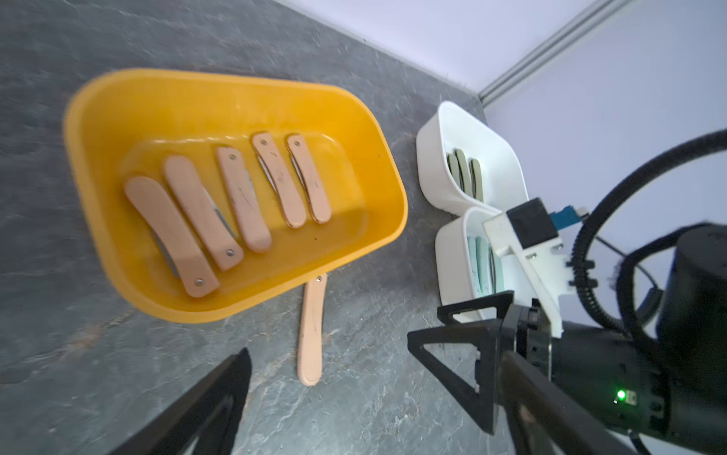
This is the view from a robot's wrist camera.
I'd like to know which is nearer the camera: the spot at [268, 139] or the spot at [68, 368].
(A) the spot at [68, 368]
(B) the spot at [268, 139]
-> (A) the spot at [68, 368]
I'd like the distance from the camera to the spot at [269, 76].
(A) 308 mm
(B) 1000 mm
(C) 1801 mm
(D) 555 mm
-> (A) 308 mm
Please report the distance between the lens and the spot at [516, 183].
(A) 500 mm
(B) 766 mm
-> (A) 500 mm
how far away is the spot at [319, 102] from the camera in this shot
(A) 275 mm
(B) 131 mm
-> (A) 275 mm
